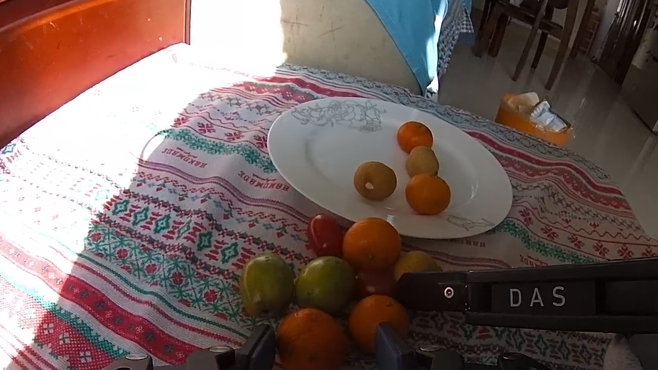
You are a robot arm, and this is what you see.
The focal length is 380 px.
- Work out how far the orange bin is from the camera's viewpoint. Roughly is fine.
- roughly 0.73 m
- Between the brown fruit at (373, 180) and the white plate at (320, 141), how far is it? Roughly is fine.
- roughly 0.08 m
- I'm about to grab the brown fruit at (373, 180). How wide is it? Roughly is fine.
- roughly 0.03 m
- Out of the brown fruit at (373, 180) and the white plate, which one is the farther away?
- the white plate
